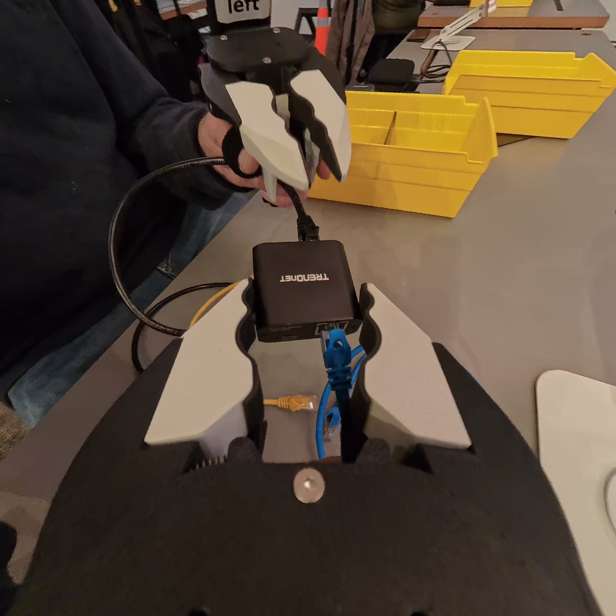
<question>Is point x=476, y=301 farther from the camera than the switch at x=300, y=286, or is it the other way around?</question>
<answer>Point x=476, y=301.</answer>
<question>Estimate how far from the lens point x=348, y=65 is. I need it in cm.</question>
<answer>Approximately 152.4cm.</answer>
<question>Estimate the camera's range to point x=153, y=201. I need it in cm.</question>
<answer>Approximately 40.9cm.</answer>
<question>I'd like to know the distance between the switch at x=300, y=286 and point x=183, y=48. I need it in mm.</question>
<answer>Approximately 3284mm.</answer>
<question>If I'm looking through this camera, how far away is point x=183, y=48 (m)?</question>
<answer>Approximately 2.260m.</answer>
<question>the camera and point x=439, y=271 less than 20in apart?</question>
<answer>Yes.</answer>
